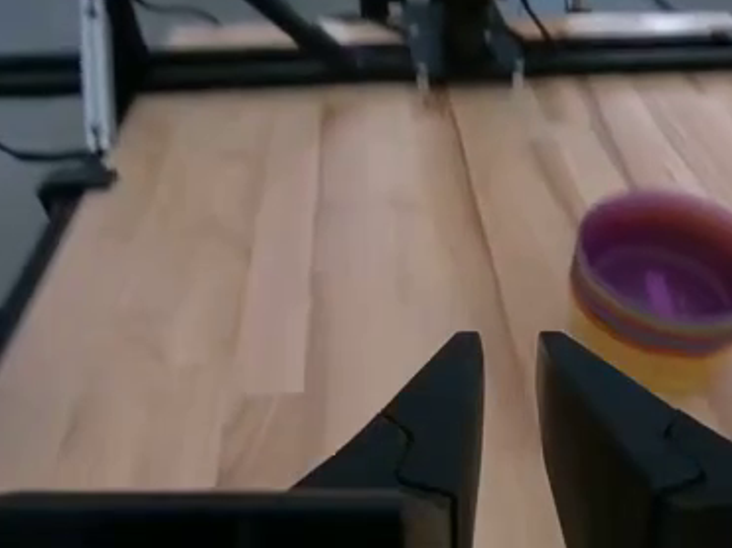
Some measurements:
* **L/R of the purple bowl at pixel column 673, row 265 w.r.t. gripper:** Right
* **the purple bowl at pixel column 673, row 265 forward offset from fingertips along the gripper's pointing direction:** 31.6 centimetres
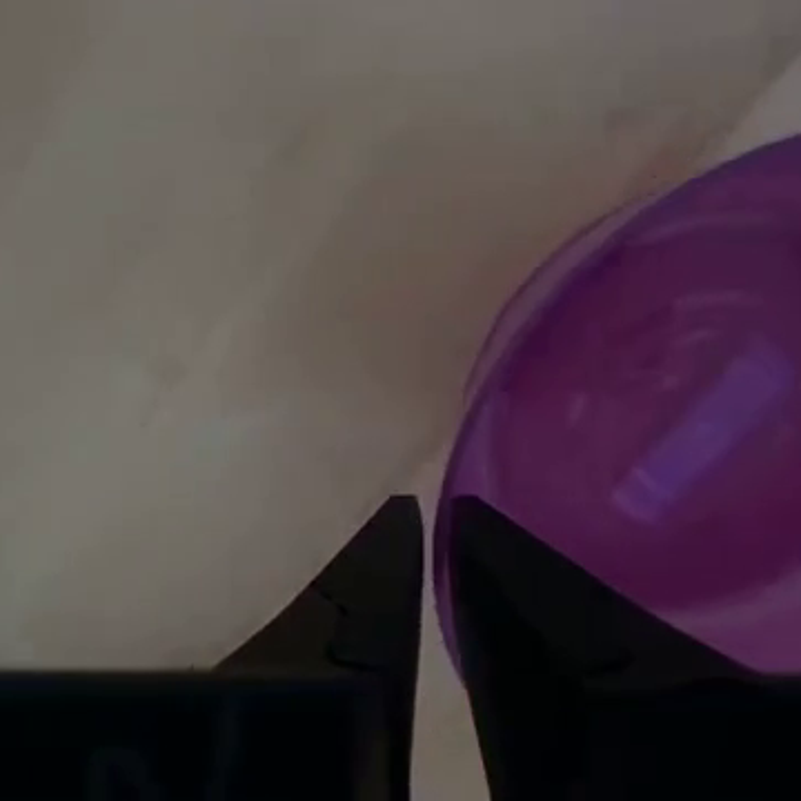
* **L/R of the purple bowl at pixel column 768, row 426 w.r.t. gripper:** Right
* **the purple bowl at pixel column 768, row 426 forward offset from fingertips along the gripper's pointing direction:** 4.1 centimetres
